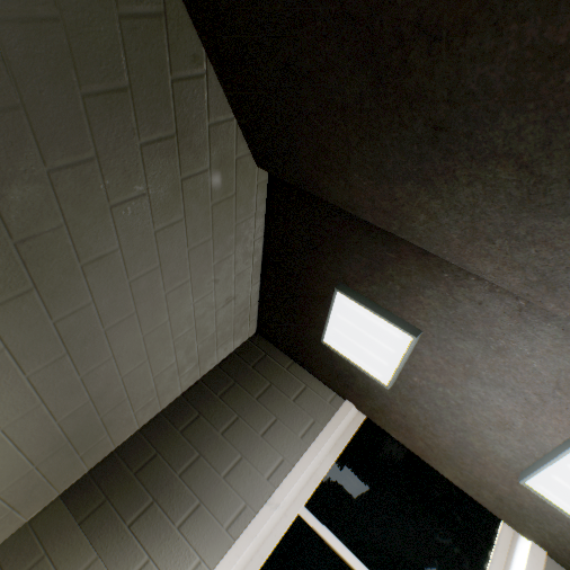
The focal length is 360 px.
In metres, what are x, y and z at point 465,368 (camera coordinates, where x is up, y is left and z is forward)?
(-0.41, -0.90, 1.82)

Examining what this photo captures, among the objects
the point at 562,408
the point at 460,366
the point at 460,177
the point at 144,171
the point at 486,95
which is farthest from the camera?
the point at 460,366

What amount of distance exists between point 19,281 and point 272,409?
5.84ft

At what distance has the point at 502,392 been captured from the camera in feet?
5.75

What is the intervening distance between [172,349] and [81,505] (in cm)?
95

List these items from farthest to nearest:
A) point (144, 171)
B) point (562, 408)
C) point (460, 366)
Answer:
point (460, 366), point (562, 408), point (144, 171)

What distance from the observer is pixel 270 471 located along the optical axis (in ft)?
7.44

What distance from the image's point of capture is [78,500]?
80.8 inches

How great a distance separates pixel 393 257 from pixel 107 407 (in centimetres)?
171

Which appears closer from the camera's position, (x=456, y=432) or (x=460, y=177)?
(x=460, y=177)

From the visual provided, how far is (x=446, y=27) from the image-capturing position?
2.35ft

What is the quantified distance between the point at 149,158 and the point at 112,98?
0.26 metres

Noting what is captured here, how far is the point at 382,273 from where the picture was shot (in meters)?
1.86

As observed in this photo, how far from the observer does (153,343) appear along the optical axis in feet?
6.60

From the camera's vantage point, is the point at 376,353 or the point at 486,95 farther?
the point at 376,353

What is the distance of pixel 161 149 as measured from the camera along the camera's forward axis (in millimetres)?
1397

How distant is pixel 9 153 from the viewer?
1015 mm

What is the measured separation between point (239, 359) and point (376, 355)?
113 centimetres

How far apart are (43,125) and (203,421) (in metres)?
1.97

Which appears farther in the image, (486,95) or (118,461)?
(118,461)

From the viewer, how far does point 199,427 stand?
2408mm

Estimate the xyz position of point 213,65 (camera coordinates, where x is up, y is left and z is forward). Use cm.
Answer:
(86, 28, 137)

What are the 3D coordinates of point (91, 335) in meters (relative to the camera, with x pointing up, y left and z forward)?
(-0.22, 0.87, 1.63)
